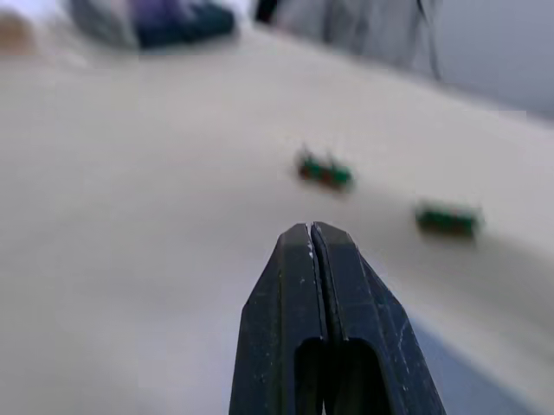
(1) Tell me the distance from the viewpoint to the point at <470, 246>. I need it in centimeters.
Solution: 24.9 centimeters
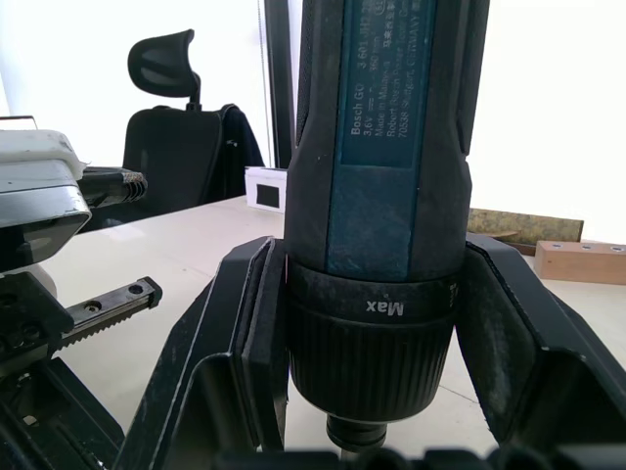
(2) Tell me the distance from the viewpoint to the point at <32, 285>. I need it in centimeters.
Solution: 12.4 centimeters
